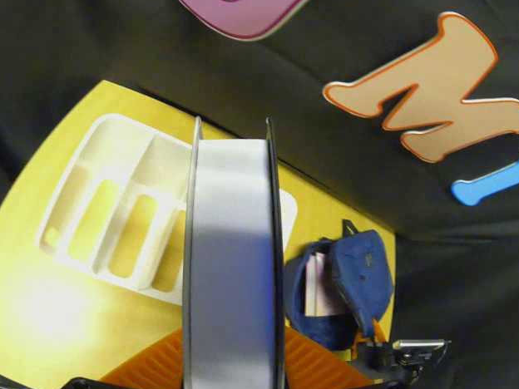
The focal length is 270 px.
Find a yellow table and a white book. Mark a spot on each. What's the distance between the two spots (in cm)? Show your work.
Yellow table: at (39, 312), depth ≈ 35.3 cm
White book: at (232, 288), depth ≈ 10.4 cm
Difference in the image plane ≈ 39.5 cm
Depth difference = 35.3 − 10.4 = 24.9 cm
Distance = √(difference in the image plane² + depth difference²) = √(39.5² + 24.9²) = 46.7 cm
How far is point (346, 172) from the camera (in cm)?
61.5
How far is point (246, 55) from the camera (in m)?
0.35
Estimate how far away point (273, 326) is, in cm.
9.8
